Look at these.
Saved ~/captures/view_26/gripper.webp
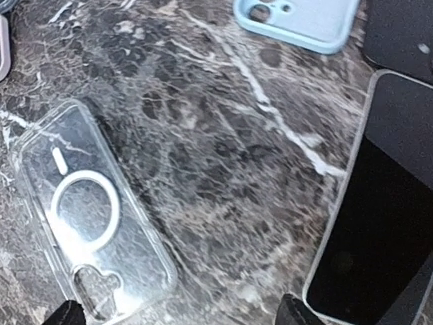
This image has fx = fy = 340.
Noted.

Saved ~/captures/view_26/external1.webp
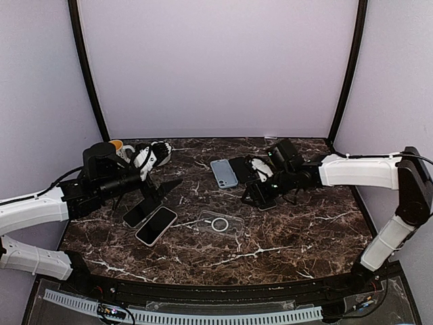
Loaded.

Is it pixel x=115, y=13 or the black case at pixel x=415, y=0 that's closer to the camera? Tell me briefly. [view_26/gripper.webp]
The nearer one is the black case at pixel x=415, y=0.
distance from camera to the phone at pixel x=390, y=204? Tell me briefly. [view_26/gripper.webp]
Somewhere near 176 mm.
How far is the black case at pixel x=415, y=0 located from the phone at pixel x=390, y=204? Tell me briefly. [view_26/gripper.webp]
Just about 137 mm.
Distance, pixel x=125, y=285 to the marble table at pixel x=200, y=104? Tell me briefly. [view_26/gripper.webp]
~124 mm
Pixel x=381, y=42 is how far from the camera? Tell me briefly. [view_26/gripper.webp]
Somewhere near 190 mm.
